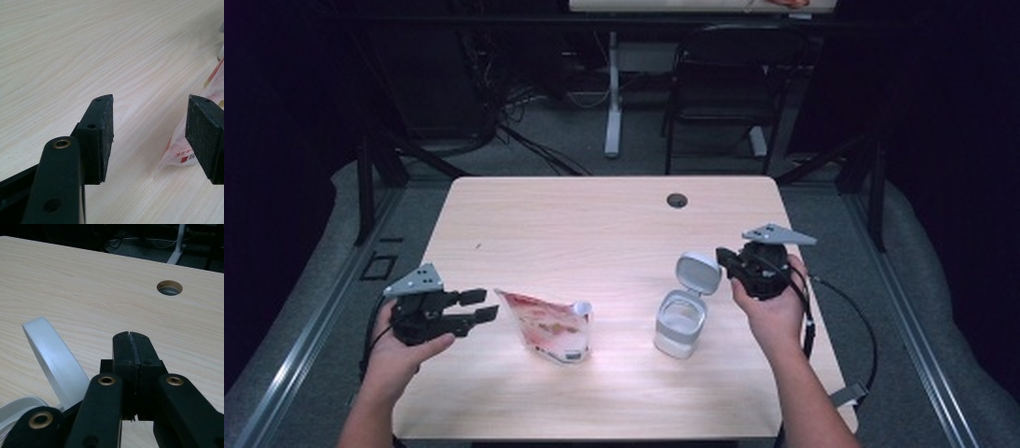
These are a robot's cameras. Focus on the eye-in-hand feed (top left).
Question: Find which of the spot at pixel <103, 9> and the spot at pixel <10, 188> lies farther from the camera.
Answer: spot at pixel <103, 9>

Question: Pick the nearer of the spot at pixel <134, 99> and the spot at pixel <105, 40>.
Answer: spot at pixel <134, 99>

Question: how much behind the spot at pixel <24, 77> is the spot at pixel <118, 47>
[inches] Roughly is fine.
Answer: 2

